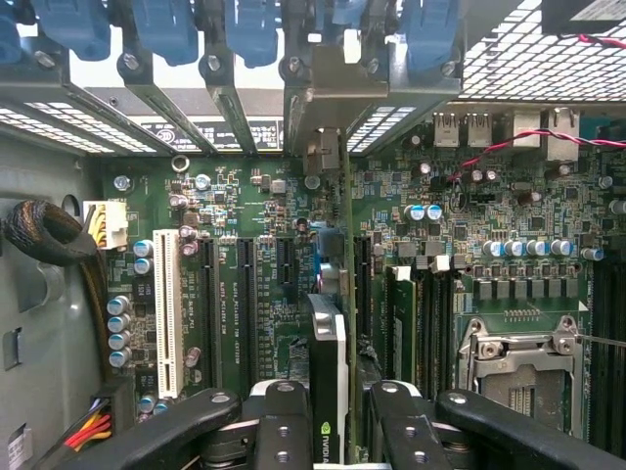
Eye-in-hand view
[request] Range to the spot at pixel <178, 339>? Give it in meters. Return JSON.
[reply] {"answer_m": 0.200}
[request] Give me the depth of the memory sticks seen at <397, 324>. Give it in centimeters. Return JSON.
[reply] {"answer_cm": 20.2}
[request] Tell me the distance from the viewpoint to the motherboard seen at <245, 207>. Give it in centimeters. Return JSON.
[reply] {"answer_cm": 20.8}
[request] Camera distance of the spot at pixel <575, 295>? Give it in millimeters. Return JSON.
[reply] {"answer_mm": 220}
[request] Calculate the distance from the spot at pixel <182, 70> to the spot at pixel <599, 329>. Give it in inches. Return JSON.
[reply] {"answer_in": 10.2}
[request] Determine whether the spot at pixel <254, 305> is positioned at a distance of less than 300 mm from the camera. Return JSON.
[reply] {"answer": true}
